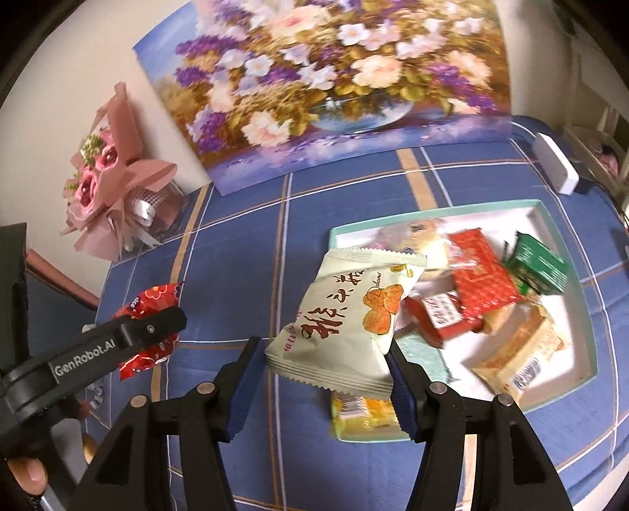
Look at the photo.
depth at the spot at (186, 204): 20 inches
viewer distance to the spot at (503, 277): 7 inches
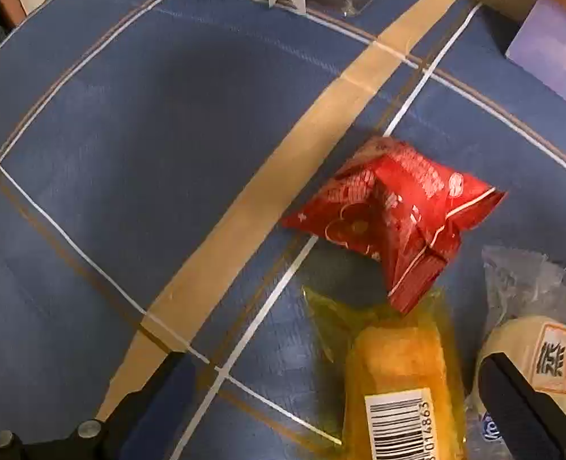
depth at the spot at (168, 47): 9 inches
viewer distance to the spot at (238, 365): 6 inches
